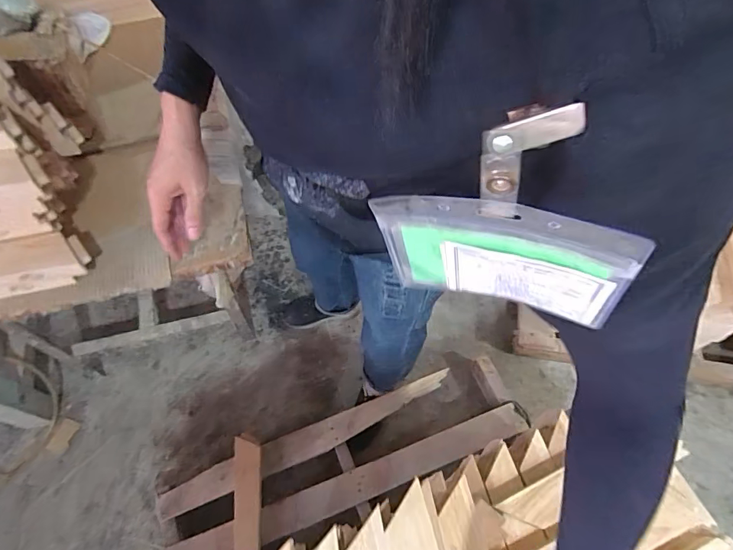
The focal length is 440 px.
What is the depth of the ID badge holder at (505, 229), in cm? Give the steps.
Edges: (372, 213), (585, 105)
Real span ≈ 9.9 cm
Span in pixels = √((585 − 372)² + (213 − 105)²) = 239 px
Depth = focal length × real span ÷ span in pixels = 440 × 9.9 ÷ 239 = 18.2 cm
